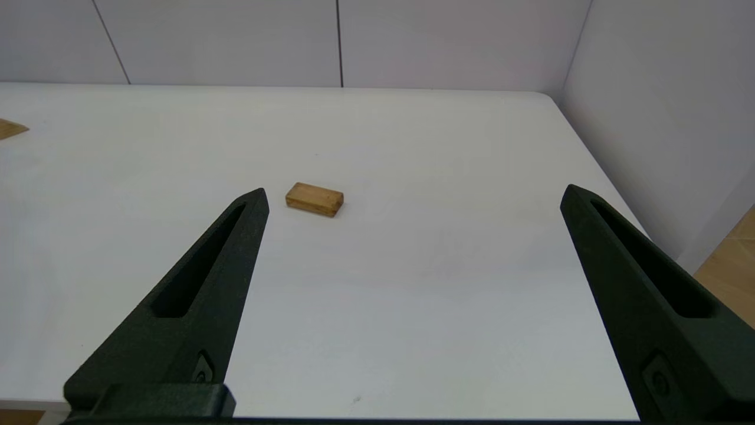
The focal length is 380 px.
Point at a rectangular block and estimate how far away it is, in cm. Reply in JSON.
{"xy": [315, 199], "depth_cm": 39.8}
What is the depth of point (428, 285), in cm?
33.1
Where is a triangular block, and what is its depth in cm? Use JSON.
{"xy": [10, 127], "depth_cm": 55.3}
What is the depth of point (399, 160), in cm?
49.0
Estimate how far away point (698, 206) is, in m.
0.362
